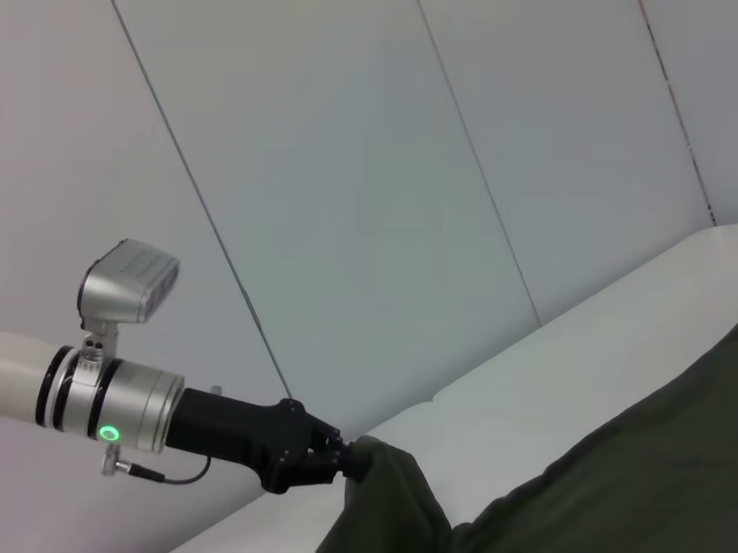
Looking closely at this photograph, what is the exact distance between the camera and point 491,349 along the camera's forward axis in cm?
100.8

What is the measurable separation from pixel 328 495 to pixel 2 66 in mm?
573

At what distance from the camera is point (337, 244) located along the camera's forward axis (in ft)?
2.98

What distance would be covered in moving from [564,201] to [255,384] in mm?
542

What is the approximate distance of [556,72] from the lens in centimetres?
105.8

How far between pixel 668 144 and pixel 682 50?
146 mm

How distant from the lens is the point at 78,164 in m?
0.78

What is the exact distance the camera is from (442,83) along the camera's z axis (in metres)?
0.98

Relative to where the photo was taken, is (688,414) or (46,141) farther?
(46,141)

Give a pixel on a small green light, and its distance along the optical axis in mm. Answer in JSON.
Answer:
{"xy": [108, 432], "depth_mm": 489}

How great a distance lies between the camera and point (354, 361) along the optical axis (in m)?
0.92

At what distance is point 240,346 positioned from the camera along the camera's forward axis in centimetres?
85.2

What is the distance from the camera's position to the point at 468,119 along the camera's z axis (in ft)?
3.27

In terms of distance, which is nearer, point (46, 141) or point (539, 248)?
point (46, 141)

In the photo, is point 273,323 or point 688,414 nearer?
point 688,414

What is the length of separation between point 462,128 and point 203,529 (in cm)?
62.7

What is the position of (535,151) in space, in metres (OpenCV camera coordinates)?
(0.238, -0.191, 1.045)

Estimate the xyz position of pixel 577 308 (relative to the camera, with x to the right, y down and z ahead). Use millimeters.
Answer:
(297, 42, 1037)
